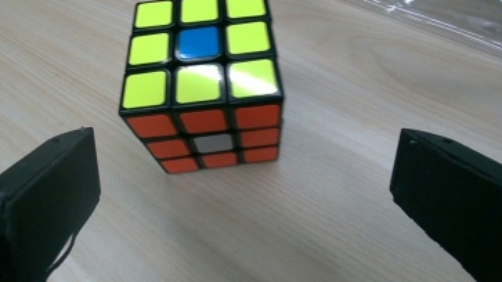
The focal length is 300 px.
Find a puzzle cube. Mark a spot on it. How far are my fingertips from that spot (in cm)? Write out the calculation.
Where the fingertips would meet: at (240, 139), depth: about 11.2 cm
Puzzle cube: at (203, 96), depth: about 10.1 cm
Forward = object depth - fingertip depth = 10.1 - 11.2 = -1.1 cm
Right of the fingertips: about -1.3 cm
Down from the fingertips: about -1.5 cm
Straight-line distance = sqrt(forward^2 + right^2 + down^2) = sqrt((-1.1)^2 + (-1.3)^2 + (-1.5)^2) = 2.3 cm
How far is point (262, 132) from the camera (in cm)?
11.6
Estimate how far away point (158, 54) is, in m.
0.112
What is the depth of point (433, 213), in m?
0.075
